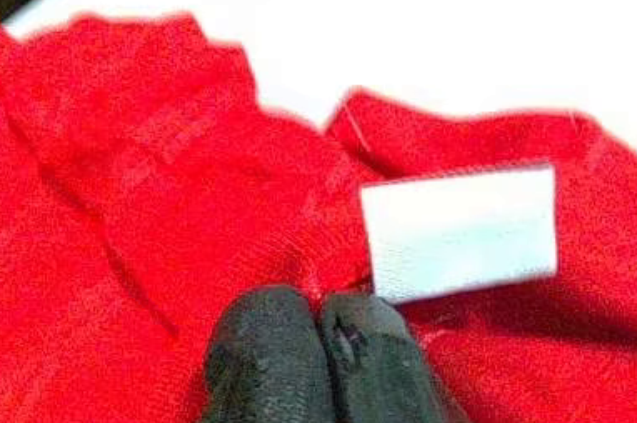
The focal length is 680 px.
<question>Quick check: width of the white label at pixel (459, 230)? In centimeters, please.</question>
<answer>1.7</answer>
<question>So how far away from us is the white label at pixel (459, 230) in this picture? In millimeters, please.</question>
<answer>97</answer>
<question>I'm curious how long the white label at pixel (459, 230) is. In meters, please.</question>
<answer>0.029</answer>
